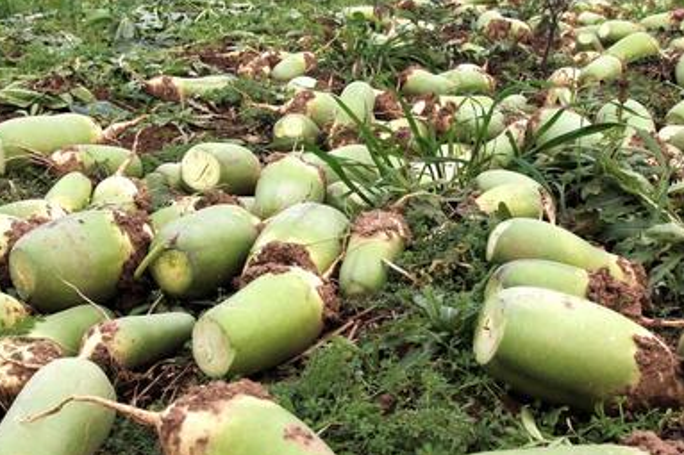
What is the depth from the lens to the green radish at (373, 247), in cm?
290.6
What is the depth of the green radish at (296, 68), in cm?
552.7
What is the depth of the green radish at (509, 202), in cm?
313.1
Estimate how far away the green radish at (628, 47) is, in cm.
590.2
